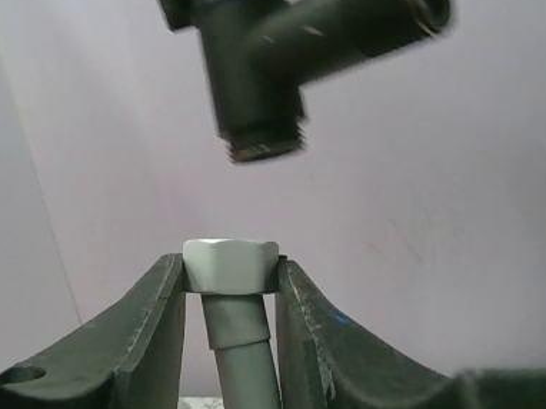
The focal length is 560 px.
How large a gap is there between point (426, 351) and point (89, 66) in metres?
0.637

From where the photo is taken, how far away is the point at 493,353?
29.39 inches

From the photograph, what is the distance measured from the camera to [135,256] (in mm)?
899

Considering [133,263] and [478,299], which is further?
[133,263]

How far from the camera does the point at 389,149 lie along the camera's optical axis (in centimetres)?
72.0

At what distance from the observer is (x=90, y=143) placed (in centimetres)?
86.9

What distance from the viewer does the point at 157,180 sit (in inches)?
33.28

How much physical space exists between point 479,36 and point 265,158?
0.588 m

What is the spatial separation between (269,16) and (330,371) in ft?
0.299

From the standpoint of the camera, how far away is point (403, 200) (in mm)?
731

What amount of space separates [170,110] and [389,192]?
329mm

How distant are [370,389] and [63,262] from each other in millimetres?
970

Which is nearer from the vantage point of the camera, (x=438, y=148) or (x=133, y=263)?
(x=438, y=148)

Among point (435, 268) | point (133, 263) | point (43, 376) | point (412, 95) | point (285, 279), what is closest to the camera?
point (43, 376)

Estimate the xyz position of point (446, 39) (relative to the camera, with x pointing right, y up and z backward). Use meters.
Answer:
(0.202, 0.192, -0.664)

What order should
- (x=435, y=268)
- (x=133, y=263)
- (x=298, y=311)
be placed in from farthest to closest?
(x=133, y=263), (x=435, y=268), (x=298, y=311)

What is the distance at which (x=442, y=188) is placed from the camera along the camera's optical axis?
71.2 cm

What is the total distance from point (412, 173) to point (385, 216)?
67 millimetres

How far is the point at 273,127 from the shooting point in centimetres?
14.1

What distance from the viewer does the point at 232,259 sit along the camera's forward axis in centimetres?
13.5

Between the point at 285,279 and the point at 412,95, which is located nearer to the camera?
the point at 285,279

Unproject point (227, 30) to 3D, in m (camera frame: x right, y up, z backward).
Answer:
(-0.011, 0.043, -0.138)

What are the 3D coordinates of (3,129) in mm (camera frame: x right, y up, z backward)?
(-435, 121, -875)
